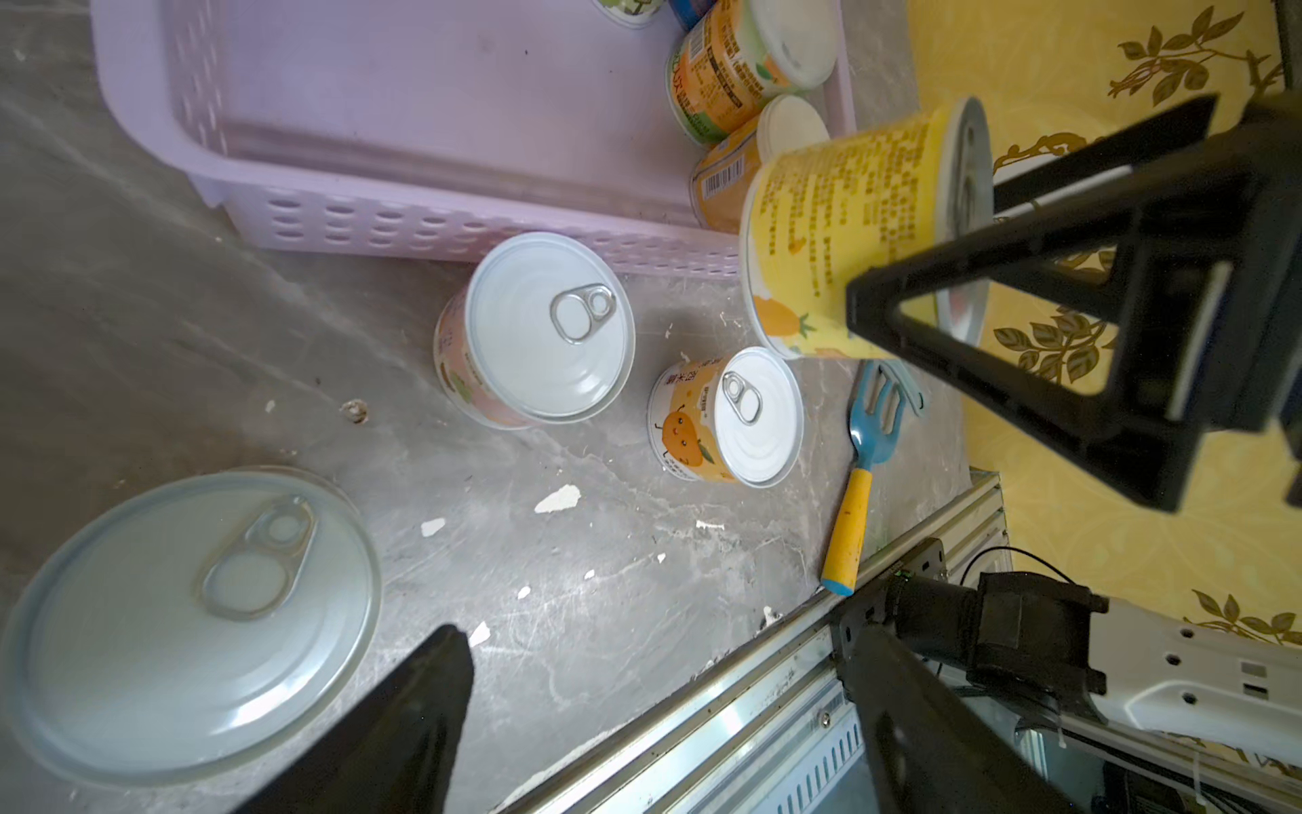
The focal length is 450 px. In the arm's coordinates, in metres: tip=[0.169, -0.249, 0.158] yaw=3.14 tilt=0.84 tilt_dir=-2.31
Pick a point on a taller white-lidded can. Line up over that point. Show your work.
Taller white-lidded can: pixel (536, 326)
Where the gripper would land: (463, 539)
Error right in the image ≈ 0.010 m
Error up in the image ≈ 0.087 m
Image right, in the arm's axes = (cos(yaw), sin(yaw)) = (cos(3.14), sin(3.14)) = (-1.000, 0.002)
Image up, in the arm's axes = (-sin(yaw), cos(yaw)) = (-0.002, -1.000)
Move = error right × image right + error up × image up = 0.010 × (-1.000, 0.002) + 0.087 × (-0.002, -1.000) = (-0.010, -0.087) m
New position = tip + move = (0.169, -0.249) + (-0.010, -0.087) = (0.159, -0.336) m
Length of the move = √((-0.010)² + (-0.087)²) = 0.088 m
Lined up before moving (within 0.02 m)? 0.088 ≥ 0.02, so no
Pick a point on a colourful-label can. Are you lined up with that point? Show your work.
Colourful-label can: pixel (725, 411)
Where the gripper would land: (463, 539)
Error right in the image ≈ 0.119 m
Error up in the image ≈ 0.059 m
Image right, in the arm's axes = (cos(yaw), sin(yaw)) = (cos(3.14), sin(3.14)) = (-1.000, 0.002)
Image up, in the arm's axes = (-sin(yaw), cos(yaw)) = (-0.002, -1.000)
Move = error right × image right + error up × image up = 0.119 × (-1.000, 0.002) + 0.059 × (-0.002, -1.000) = (-0.119, -0.059) m
New position = tip + move = (0.169, -0.249) + (-0.119, -0.059) = (0.050, -0.308) m
Length of the move = √((-0.119)² + (-0.059)²) = 0.133 m
Lined up (within 0.02 m)? 0.133 ≥ 0.02, so no
